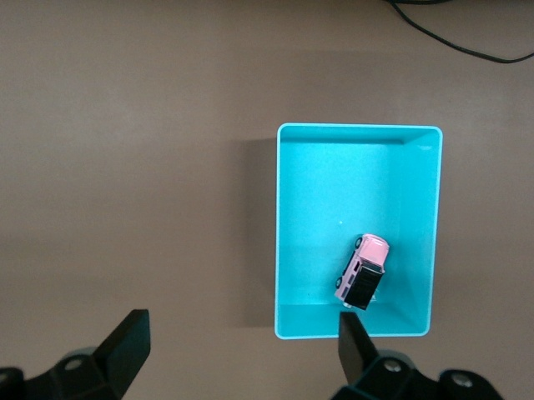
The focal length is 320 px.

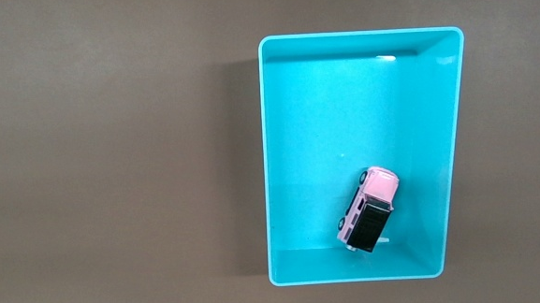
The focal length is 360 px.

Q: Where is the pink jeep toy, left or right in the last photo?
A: Right
